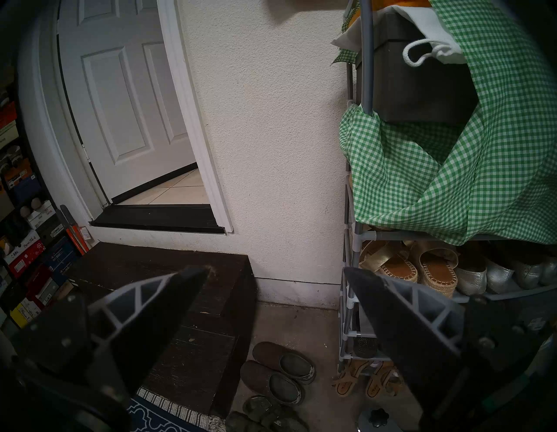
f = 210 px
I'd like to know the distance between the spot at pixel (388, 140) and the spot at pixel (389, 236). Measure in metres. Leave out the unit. 0.128
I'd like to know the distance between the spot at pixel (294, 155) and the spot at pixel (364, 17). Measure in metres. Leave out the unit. 0.432
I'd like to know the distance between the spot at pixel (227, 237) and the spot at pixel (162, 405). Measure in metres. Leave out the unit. 0.727
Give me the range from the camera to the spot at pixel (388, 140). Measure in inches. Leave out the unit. 9.2
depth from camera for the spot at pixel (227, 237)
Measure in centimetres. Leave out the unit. 83.6
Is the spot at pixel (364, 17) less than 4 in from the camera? No.
